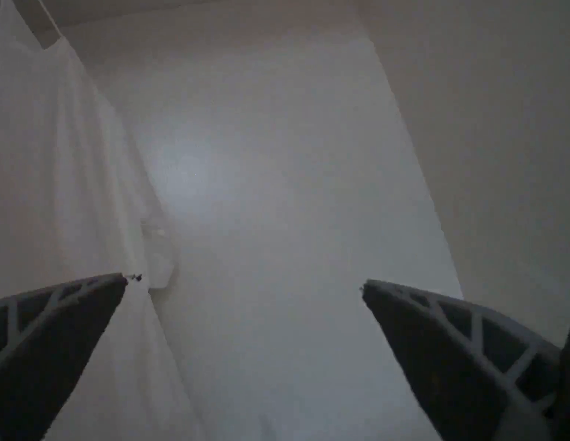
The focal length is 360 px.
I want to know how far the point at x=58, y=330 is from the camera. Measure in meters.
0.077 meters
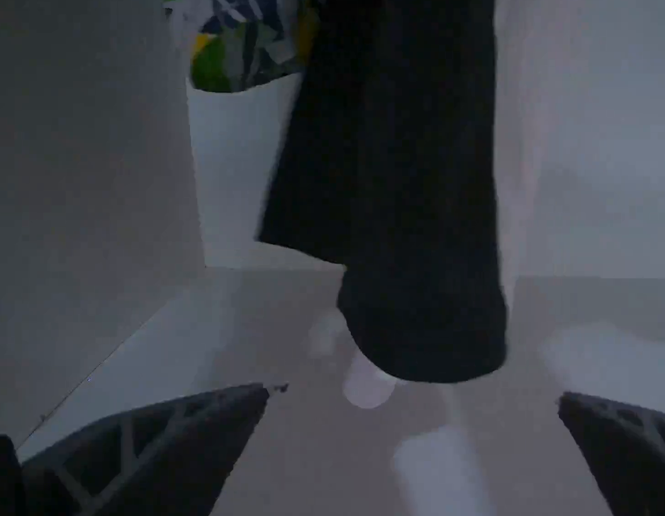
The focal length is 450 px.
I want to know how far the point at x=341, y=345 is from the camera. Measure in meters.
0.544 meters
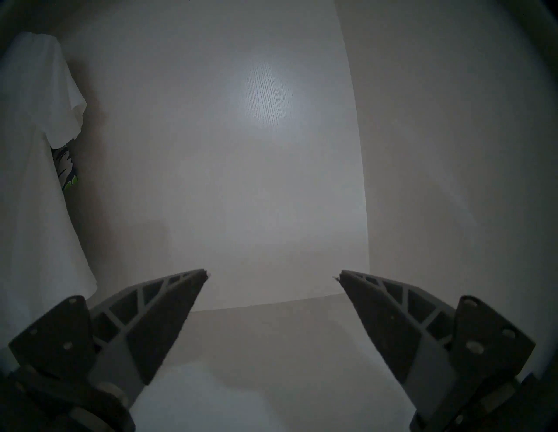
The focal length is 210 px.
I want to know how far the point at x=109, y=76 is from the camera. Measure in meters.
0.426 meters
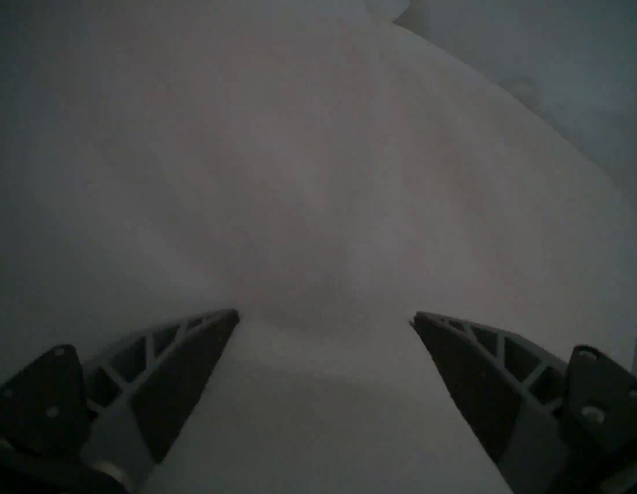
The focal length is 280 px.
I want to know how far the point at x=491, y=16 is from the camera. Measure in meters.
0.239 meters
